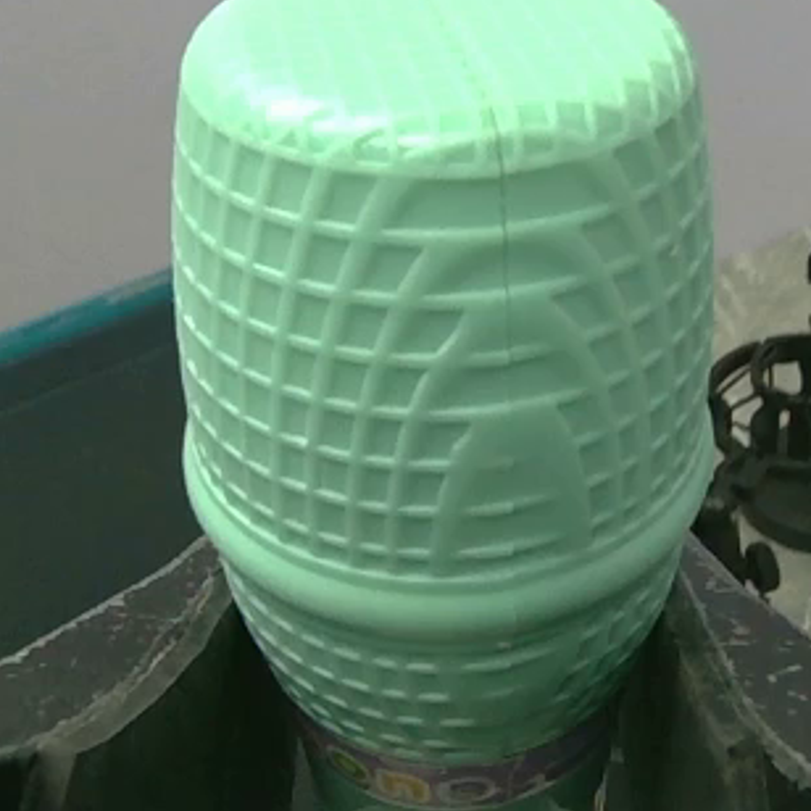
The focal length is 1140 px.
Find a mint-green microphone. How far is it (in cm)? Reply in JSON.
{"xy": [441, 343], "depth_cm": 7.2}
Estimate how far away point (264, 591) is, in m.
0.089
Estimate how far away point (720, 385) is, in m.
0.516
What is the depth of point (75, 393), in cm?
40.2
